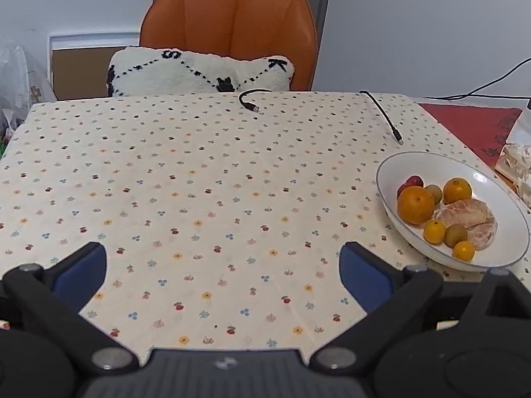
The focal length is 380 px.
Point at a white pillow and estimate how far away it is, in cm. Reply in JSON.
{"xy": [198, 72], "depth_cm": 95.6}
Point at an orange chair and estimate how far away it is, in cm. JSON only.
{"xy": [229, 29], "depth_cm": 104.1}
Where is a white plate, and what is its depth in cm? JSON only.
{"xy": [507, 218], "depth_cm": 37.7}
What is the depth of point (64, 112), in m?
0.547
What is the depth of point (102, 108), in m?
0.565
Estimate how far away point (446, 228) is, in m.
0.373
